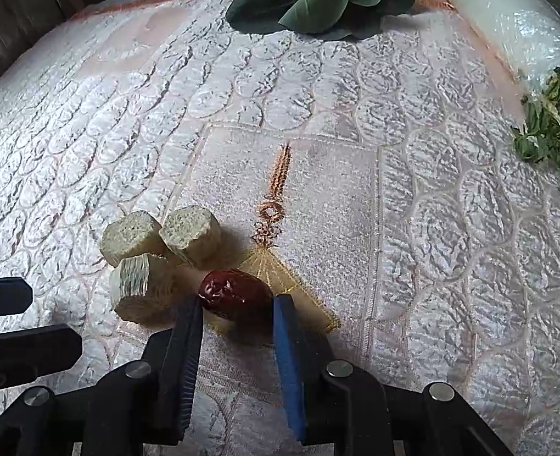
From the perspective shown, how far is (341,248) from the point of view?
0.474ft

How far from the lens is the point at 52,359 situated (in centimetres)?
9.2

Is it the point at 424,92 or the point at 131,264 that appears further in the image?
the point at 424,92

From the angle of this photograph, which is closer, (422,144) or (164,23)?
(422,144)

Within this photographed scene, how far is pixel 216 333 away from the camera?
129 mm

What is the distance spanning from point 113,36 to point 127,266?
32.6 cm

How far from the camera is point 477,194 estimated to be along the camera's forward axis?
0.487ft

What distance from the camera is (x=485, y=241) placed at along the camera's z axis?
0.137 meters

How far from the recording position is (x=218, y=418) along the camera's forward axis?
111mm

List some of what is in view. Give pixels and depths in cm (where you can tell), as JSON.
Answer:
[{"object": "film-wrapped white radish", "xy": [497, 4]}, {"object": "pink quilted cloth", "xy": [337, 115], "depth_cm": 18.8}, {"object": "dark red date", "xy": [231, 291], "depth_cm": 12.0}]

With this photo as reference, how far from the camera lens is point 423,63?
20.9cm

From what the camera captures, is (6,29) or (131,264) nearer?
(131,264)

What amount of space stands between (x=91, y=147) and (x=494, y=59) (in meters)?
0.312

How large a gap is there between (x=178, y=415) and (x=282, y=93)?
0.624 feet

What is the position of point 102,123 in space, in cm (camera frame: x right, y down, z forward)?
(-12.8, -7.7, 21.5)

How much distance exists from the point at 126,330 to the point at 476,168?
0.627 feet

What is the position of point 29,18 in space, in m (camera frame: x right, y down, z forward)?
(-0.430, -0.377, 0.390)

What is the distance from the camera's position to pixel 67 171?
0.193m
